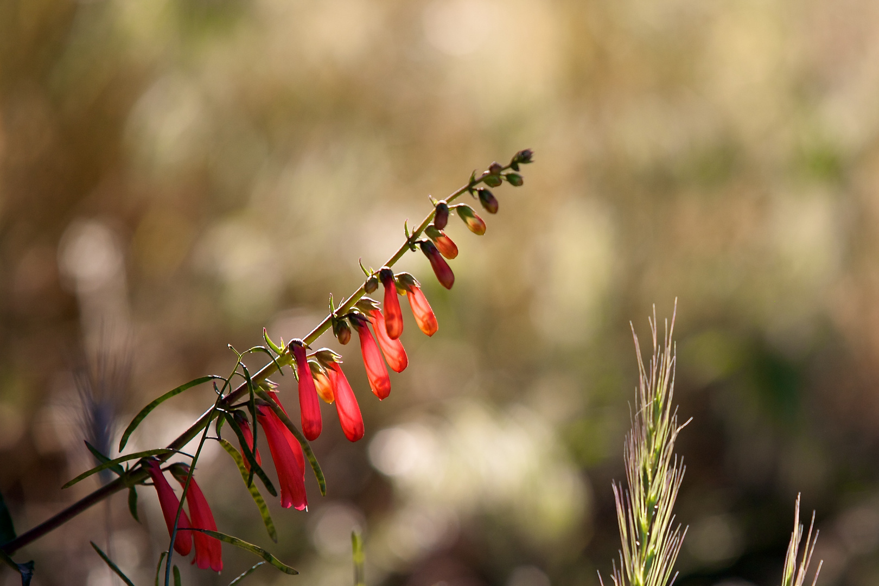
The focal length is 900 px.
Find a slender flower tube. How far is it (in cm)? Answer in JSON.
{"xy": [201, 522], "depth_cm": 21.8}
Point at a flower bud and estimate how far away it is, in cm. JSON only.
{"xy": [391, 305], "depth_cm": 21.3}
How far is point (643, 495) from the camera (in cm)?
21.5
